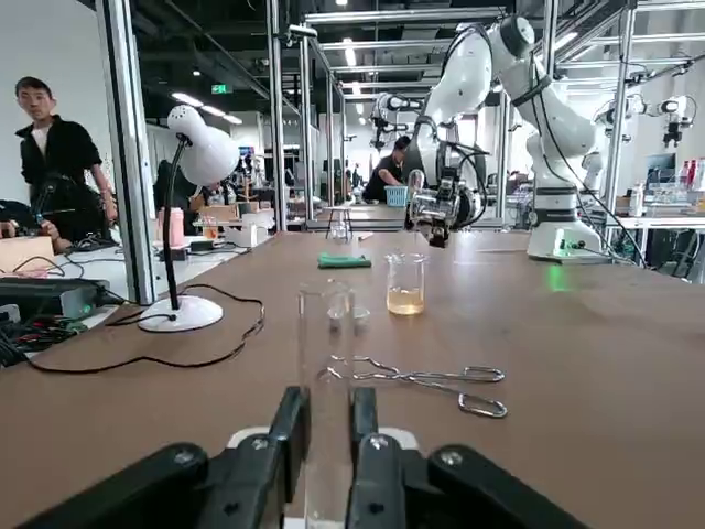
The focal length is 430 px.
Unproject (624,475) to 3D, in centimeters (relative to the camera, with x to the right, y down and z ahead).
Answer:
(21.5, 16.3, 33.7)

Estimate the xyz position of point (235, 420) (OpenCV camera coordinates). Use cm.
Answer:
(-12.0, 15.0, 42.8)

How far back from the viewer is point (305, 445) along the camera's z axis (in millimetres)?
143

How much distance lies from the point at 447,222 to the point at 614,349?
37.3 centimetres

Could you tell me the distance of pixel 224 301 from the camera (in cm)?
86.1

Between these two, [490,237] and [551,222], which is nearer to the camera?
[551,222]

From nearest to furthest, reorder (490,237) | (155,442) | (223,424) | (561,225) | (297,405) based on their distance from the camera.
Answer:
(297,405), (155,442), (223,424), (561,225), (490,237)

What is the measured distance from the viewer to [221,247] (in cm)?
162.8

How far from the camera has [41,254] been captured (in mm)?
1243

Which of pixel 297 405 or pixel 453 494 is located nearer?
pixel 453 494

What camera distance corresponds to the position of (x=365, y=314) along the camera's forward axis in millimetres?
691

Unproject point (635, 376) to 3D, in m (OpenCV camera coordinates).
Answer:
(0.336, 0.127, 0.507)

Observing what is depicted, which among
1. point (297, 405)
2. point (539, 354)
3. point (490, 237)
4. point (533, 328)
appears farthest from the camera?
point (490, 237)

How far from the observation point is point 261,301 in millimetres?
857

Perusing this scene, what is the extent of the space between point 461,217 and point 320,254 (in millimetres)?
643

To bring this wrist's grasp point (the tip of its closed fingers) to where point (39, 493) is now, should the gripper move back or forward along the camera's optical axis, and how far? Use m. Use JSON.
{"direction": "forward", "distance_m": 0.173}

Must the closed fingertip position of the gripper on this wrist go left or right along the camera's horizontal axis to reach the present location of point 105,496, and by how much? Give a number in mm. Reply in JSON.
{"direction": "left", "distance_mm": 44}

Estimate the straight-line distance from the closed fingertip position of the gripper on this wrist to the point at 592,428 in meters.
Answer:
0.355

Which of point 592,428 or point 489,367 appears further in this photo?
point 489,367

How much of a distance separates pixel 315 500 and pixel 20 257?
54.26 inches

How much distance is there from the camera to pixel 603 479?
13.12 inches

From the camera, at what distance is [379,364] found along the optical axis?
544mm

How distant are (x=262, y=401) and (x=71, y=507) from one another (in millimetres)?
393

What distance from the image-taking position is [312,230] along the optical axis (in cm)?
262.1

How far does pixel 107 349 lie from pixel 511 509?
66.3 centimetres

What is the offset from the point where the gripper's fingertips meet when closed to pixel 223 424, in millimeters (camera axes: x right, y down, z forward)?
(-121, 101, 263)

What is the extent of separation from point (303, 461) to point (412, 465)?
5.6cm
